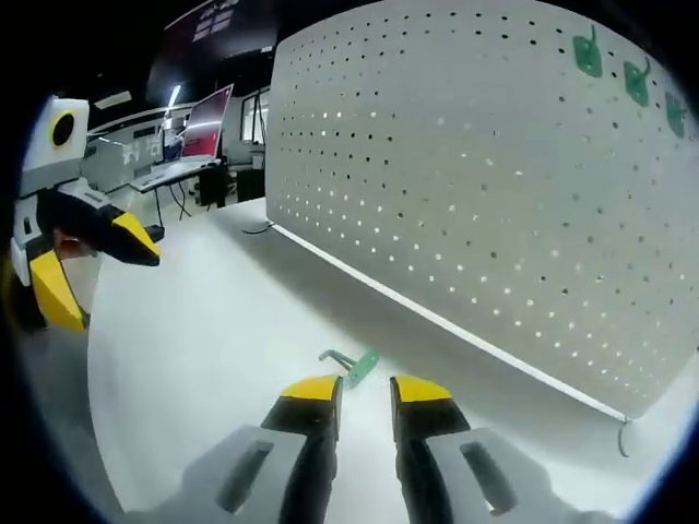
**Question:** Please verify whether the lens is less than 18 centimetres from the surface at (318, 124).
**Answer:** No

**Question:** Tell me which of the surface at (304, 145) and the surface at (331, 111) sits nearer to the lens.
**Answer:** The surface at (331, 111)

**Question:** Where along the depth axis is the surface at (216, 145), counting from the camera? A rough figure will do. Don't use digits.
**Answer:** Fifty centimetres

